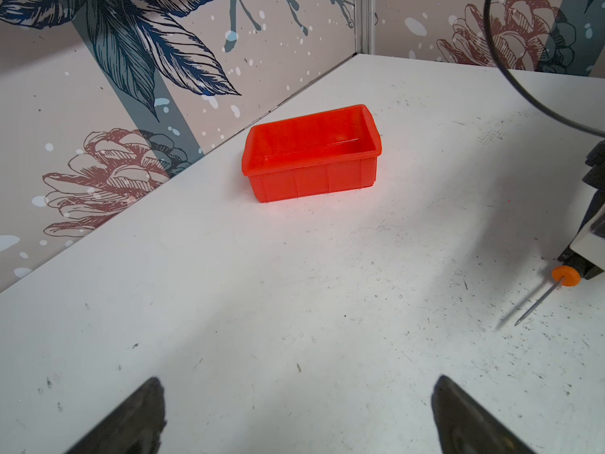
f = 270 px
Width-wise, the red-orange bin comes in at 19.6 cm.
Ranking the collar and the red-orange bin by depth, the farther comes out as the red-orange bin.
